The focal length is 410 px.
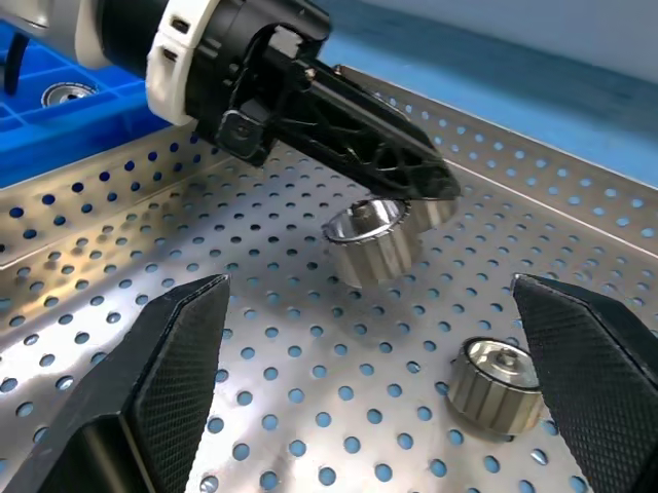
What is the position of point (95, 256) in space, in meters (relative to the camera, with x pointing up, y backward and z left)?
(-0.004, -0.217, 0.124)

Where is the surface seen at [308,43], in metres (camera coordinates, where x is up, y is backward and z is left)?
(0.069, -0.135, 0.005)

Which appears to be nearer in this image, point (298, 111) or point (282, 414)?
point (298, 111)

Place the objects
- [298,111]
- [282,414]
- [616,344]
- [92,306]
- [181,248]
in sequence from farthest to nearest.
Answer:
[181,248], [92,306], [282,414], [298,111], [616,344]

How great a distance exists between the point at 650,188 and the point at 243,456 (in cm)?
27.1

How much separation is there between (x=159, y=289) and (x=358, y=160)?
0.400ft

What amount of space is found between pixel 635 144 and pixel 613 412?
36.3 centimetres

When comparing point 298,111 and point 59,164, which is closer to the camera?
point 298,111

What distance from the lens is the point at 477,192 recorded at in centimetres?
28.5

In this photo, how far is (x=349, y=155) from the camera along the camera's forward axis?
5.77 inches

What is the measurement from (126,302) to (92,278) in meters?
0.027

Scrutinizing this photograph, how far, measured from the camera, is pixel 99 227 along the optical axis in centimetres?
23.3

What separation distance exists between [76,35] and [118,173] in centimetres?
11.1

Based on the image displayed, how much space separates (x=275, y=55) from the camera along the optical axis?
0.127m

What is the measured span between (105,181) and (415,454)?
0.697 ft

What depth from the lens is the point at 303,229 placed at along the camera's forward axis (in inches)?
9.59

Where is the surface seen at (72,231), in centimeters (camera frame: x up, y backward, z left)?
(0.9, -22.7, 14.2)

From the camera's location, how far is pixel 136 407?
0.182 ft

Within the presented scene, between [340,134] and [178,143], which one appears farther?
[178,143]

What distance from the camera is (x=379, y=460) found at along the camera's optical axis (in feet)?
0.499

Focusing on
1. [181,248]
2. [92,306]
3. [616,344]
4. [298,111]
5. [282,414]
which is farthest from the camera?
[181,248]

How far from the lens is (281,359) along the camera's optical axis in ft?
0.587

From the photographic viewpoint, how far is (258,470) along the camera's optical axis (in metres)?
0.147
